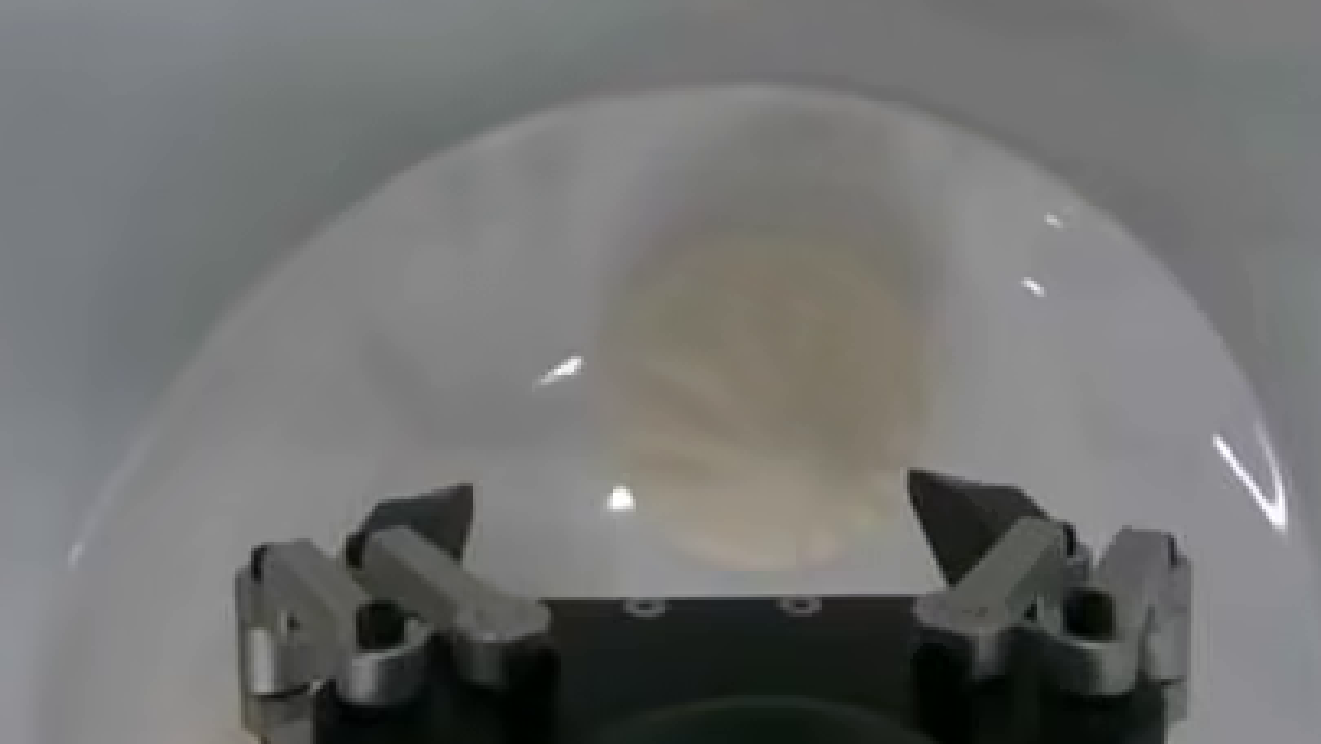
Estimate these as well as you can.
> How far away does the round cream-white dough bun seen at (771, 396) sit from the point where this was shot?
26.9 centimetres
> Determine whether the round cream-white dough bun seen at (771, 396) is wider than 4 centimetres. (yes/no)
yes
